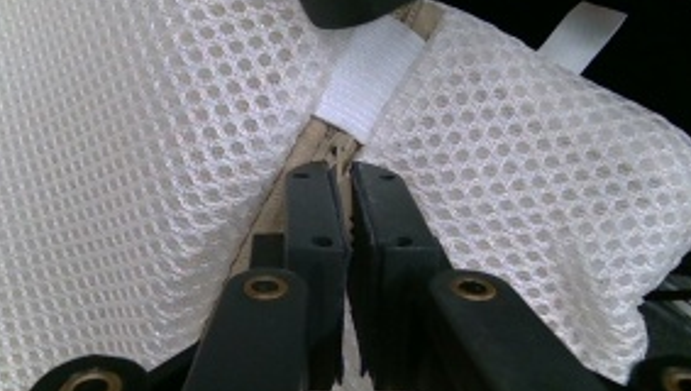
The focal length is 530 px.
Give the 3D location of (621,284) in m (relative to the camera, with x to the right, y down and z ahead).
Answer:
(0.058, 0.019, 0.115)

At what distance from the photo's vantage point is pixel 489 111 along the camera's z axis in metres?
0.12

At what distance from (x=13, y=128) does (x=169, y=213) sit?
5.9 centimetres

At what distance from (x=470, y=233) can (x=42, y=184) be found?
0.357 ft

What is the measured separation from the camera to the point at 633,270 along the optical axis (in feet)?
0.38

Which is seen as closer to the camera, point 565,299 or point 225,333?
point 225,333

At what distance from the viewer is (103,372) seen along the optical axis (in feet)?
0.19

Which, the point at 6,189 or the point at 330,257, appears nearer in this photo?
the point at 330,257

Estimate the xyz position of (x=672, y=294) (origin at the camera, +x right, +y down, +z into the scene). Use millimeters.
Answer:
(670, 204, 1134)

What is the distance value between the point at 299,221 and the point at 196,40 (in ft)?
0.15

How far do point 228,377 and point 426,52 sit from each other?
93 mm

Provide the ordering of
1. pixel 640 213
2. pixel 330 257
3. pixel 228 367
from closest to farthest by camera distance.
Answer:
pixel 228 367, pixel 330 257, pixel 640 213

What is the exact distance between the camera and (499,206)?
0.12 meters

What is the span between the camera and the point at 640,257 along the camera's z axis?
0.12 meters

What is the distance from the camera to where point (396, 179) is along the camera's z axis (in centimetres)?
10.5

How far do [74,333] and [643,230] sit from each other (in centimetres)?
13.3

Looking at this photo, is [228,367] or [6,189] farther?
[6,189]

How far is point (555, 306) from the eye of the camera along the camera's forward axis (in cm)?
12.0

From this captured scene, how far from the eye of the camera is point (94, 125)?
125 millimetres

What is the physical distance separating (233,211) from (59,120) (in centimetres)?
5.5

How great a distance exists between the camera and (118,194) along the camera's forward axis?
123mm

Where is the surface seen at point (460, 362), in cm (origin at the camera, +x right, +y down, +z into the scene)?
(1.3, 1.9, 6.2)

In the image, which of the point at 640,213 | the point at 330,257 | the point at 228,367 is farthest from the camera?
the point at 640,213
